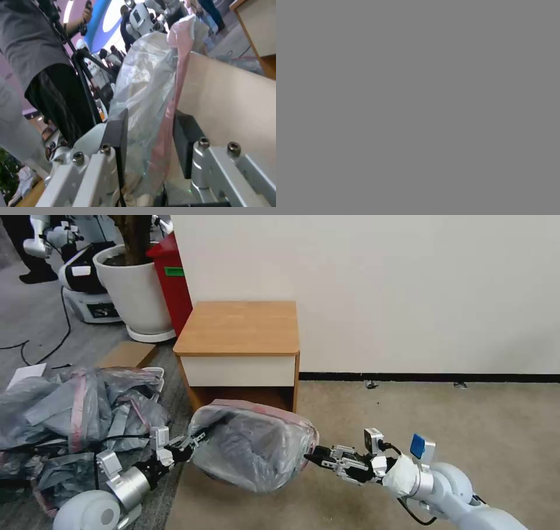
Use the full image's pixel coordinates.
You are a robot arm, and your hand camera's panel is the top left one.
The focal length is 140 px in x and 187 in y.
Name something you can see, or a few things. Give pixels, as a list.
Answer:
- small beige plastic trash can [230,106]

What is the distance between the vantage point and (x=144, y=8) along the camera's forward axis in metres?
1.894

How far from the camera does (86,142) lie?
542mm

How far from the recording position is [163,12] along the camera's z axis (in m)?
1.904

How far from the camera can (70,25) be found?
110.7 centimetres
